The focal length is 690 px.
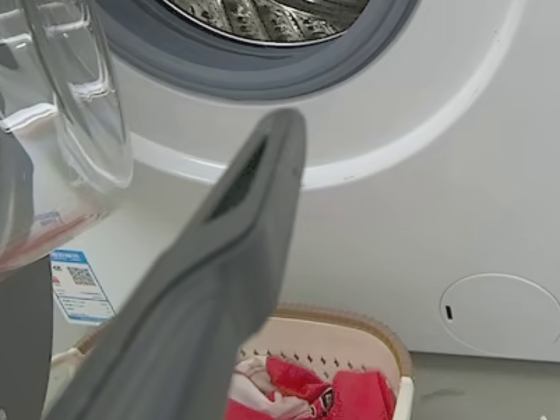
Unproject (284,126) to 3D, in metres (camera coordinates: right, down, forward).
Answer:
(0.000, -0.013, 0.106)

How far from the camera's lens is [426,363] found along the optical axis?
2.399ft

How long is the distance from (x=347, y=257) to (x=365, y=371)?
0.327 ft

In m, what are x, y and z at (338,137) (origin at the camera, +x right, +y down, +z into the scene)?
(0.048, -0.061, 0.583)

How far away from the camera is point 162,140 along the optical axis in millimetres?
656

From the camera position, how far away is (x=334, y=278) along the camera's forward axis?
67.3 cm

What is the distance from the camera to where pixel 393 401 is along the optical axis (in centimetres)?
58.4

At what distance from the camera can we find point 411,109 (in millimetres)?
538

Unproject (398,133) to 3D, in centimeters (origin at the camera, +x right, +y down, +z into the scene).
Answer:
(9.4, -6.2, 55.7)

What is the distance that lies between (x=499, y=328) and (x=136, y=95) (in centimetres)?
39.0

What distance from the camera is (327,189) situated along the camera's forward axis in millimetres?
602

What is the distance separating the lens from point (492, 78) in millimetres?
475

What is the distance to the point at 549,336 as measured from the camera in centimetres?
62.9

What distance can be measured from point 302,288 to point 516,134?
0.910 ft

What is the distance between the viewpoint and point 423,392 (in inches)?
27.88

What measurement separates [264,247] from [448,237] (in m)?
0.519
